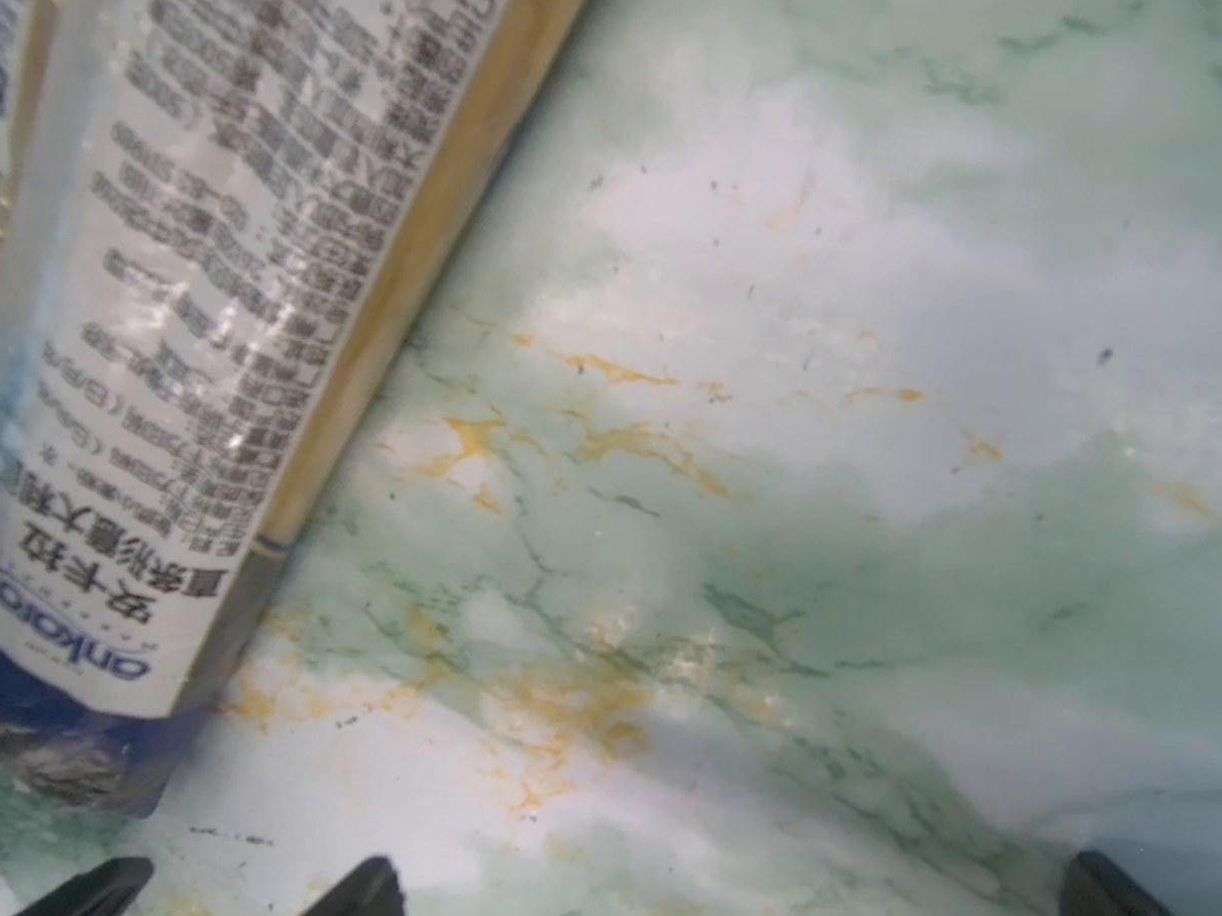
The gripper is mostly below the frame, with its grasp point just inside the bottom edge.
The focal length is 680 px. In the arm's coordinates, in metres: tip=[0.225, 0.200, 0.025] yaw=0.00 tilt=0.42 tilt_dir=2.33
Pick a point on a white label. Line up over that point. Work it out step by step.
White label: pixel (308, 32)
Going straight down, the gripper lands at: (744, 812)
Error right in the image: about -0.047 m
Error up in the image: about 0.105 m
Image right, in the arm's axes = (cos(yaw), sin(yaw)) = (cos(0.00), sin(0.00)) = (1.000, 0.000)
Image up, in the arm's axes = (-sin(yaw), cos(yaw)) = (0.000, 1.000)
Move = error right * image right + error up * image up = -0.047 * (1.000, 0.000) + 0.105 * (0.000, 1.000) = (-0.047, 0.105) m
Target = tip + move = (0.225, 0.200) + (-0.047, 0.105) = (0.178, 0.305) m
Length of the move = sqrt((-0.047)^2 + 0.105^2) = 0.115 m
Lined up before the move (within 0.02 m)? 0.115 >= 0.02, so no
